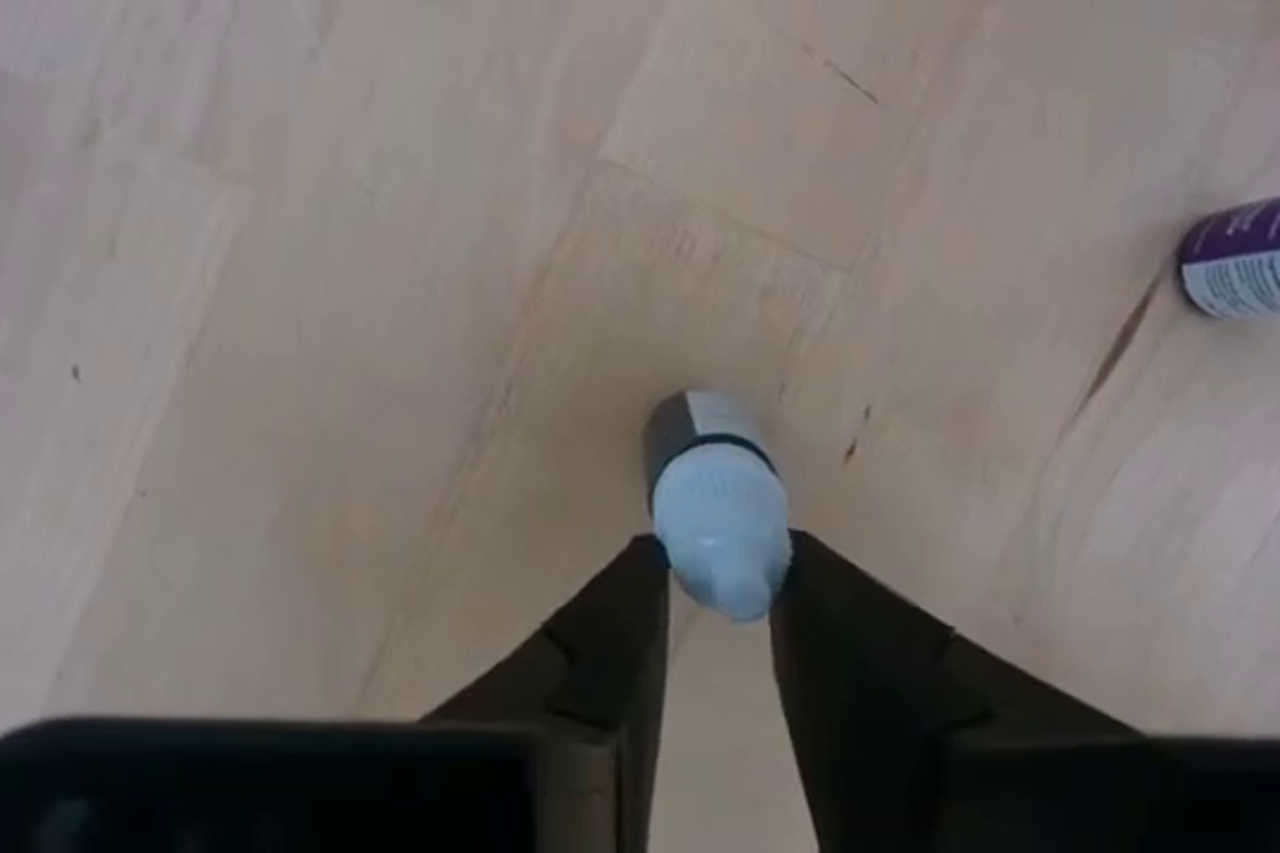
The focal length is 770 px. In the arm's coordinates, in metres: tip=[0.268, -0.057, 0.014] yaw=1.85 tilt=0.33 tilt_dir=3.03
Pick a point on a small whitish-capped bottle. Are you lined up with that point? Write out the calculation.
Small whitish-capped bottle: pixel (712, 503)
Going straight down, the gripper lands at: (694, 567)
Offset right in the picture ≈ -0.002 m
Offset up in the picture ≈ 0.012 m
Picture right, in the arm's axes = (cos(yaw), sin(yaw)) = (cos(1.85), sin(1.85)) = (-0.276, 0.961)
Picture up, in the arm's axes = (-sin(yaw), cos(yaw)) = (-0.961, -0.276)
Move = offset right · picture right + offset up · picture up = -0.002 · (-0.276, 0.961) + 0.012 · (-0.961, -0.276) = (-0.011, -0.005) m
New position = tip + move = (0.268, -0.057) + (-0.011, -0.005) = (0.257, -0.062) m
Length of the move = √((-0.011)² + (-0.005)²) = 0.012 m
Lined up (within 0.02 m)? 0.012 < 0.02, so yes
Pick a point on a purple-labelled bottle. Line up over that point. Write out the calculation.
Purple-labelled bottle: pixel (1271, 252)
Going straight down, the gripper lands at: (694, 567)
Offset right in the picture ≈ 0.092 m
Offset up in the picture ≈ 0.046 m
Picture right, in the arm's axes = (cos(yaw), sin(yaw)) = (cos(1.85), sin(1.85)) = (-0.276, 0.961)
Picture up, in the arm's axes = (-sin(yaw), cos(yaw)) = (-0.961, -0.276)
Move = offset right · picture right + offset up · picture up = 0.092 · (-0.276, 0.961) + 0.046 · (-0.961, -0.276) = (-0.070, 0.076) m
New position = tip + move = (0.268, -0.057) + (-0.070, 0.076) = (0.198, 0.019) m
Length of the move = √((-0.070)² + 0.076²) = 0.103 m
Lined up before moving (within 0.02 m)? 0.103 ≥ 0.02, so no
